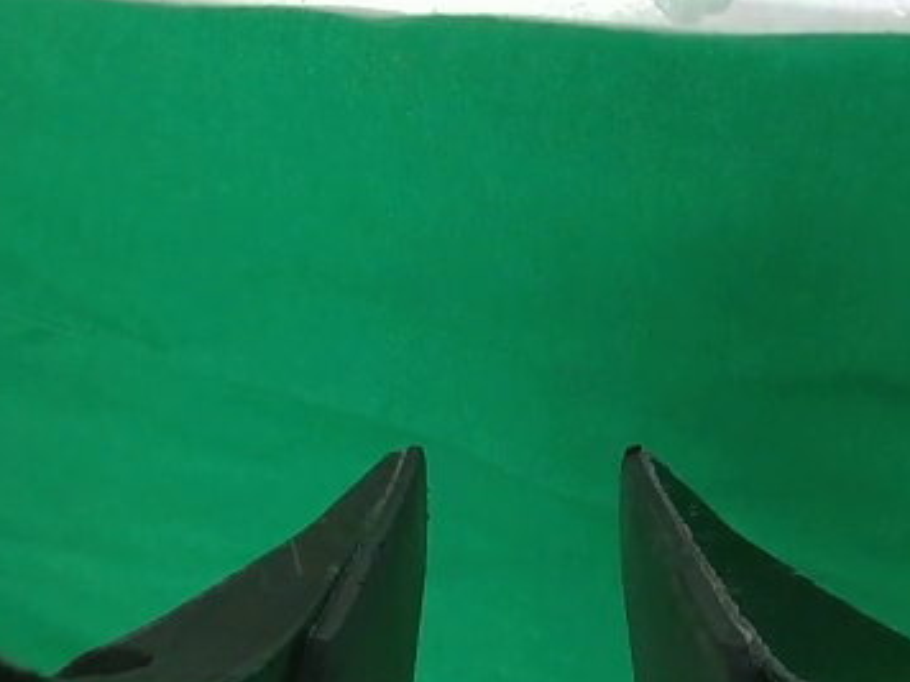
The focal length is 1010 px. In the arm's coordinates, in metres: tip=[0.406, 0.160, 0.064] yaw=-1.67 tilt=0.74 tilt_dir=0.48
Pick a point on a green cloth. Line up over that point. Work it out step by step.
Green cloth: at (80, 287)
Going straight down, the gripper lands at: (632, 389)
Error right in the picture ≈ -0.146 m
Error up in the picture ≈ 0.006 m
Picture right, in the arm's axes = (cos(yaw), sin(yaw)) = (cos(-1.67), sin(-1.67)) = (-0.099, -0.995)
Picture up, in the arm's axes = (-sin(yaw), cos(yaw)) = (0.995, -0.099)
Move = error right × picture right + error up × picture up = -0.146 × (-0.099, -0.995) + 0.006 × (0.995, -0.099) = (0.020, 0.145) m
Target = tip + move = (0.406, 0.160) + (0.020, 0.145) = (0.426, 0.305) m
Length of the move = √(0.020² + 0.145²) = 0.146 m
Lined up already (within 0.02 m)? 0.146 ≥ 0.02, so no
